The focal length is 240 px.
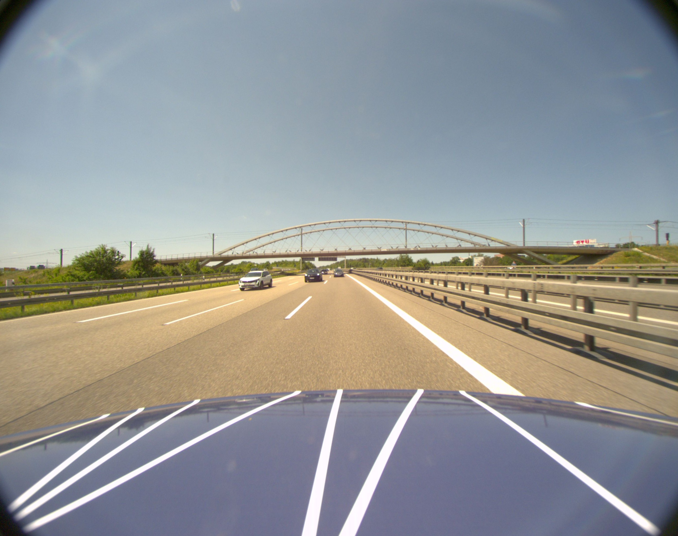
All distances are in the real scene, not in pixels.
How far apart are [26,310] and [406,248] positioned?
58317mm

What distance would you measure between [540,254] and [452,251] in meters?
18.9

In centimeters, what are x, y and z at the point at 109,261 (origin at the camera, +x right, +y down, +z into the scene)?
(-3333, -129, 3434)

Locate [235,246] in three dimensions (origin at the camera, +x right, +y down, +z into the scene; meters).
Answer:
(-30.07, -6.91, 68.37)

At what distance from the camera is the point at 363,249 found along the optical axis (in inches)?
2425

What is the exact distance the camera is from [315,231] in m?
74.8

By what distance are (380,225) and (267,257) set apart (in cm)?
3661

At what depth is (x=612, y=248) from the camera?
184 feet

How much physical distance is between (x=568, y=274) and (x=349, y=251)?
43.8 m

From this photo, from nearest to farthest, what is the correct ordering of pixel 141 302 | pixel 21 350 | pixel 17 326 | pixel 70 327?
1. pixel 21 350
2. pixel 70 327
3. pixel 17 326
4. pixel 141 302

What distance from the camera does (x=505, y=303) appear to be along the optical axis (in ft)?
32.4

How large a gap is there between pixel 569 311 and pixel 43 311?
21.7 metres

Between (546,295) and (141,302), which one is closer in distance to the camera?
(546,295)

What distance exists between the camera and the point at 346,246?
214ft

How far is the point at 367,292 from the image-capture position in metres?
15.4

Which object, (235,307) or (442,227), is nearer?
(235,307)

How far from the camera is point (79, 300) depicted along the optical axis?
12885 mm

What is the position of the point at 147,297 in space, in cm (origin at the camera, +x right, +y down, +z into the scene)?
(-1379, 190, 1701)

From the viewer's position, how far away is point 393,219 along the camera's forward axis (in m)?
60.8

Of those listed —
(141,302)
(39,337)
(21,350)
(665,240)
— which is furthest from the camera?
(665,240)

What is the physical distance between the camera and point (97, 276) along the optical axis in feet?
107

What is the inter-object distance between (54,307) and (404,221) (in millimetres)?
59529

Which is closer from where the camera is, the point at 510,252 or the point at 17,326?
the point at 17,326
